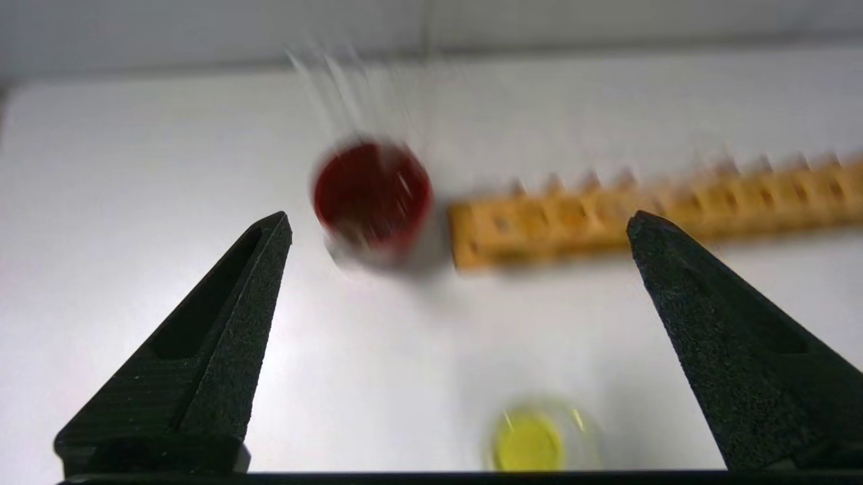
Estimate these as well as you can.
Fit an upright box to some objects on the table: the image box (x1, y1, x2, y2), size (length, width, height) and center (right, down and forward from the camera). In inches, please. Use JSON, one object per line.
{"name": "clear container", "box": [287, 48, 434, 266], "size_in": [9.3, 4.8, 3.7], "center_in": [-1.8, -3.8, 14.2]}
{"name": "red cup", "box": [314, 141, 433, 263], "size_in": [3.2, 3.2, 3.7], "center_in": [-1.7, -0.8, 13.4]}

